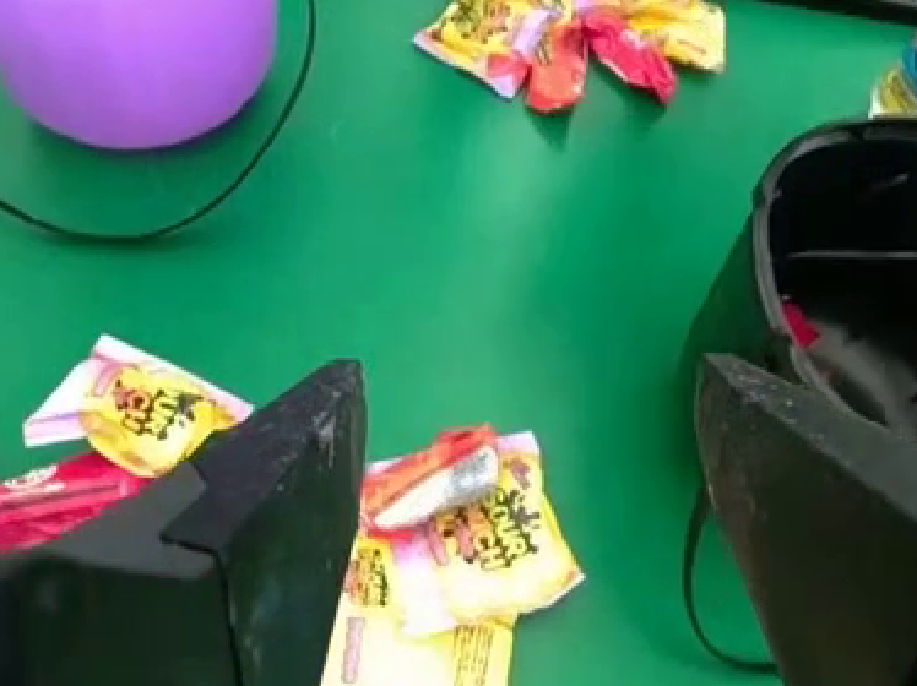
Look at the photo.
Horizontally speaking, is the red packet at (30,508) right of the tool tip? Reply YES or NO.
NO
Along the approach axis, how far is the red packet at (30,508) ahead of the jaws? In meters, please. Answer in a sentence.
In the pointing direction, the distance still to close between the jaws and the red packet at (30,508) is 0.164 meters.
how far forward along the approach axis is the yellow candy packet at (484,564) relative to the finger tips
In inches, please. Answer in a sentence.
The remaining forward travel before the fingers are even with the yellow candy packet at (484,564) is 6.7 inches.
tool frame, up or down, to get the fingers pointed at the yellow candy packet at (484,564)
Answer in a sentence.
In the gripper's own frame, the vertical direction toward the yellow candy packet at (484,564) is down.
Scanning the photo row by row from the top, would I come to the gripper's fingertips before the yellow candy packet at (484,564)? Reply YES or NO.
YES.
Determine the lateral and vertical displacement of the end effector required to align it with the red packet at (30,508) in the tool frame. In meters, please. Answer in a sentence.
The alignment correction needed for the red packet at (30,508) in the gripper's own frame is 0.177 meters left and 0.143 meters down.
